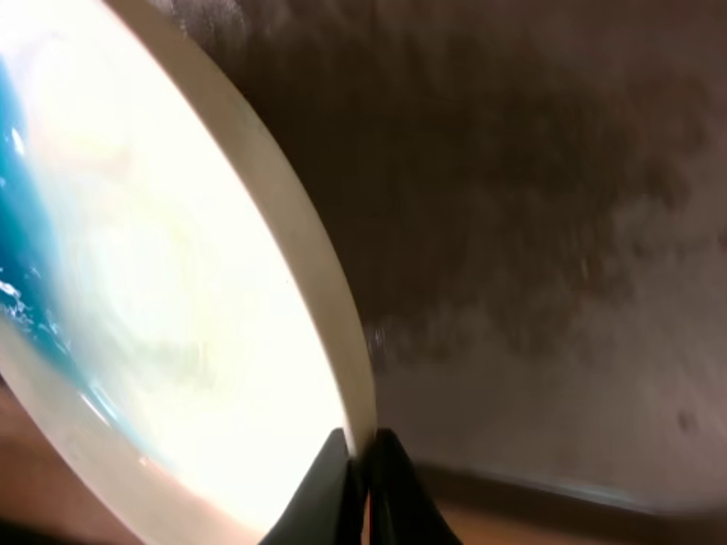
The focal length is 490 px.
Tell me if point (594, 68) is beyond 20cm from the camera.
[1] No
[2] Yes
[1] No
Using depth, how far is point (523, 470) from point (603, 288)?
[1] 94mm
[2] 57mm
[1] 94mm
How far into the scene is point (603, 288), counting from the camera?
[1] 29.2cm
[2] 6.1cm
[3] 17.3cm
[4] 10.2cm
[3] 17.3cm
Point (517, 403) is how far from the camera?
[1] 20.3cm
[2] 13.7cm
[1] 20.3cm
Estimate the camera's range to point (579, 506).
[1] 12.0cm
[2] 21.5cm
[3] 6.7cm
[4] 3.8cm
[2] 21.5cm
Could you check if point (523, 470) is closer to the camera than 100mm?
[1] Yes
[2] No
[2] No
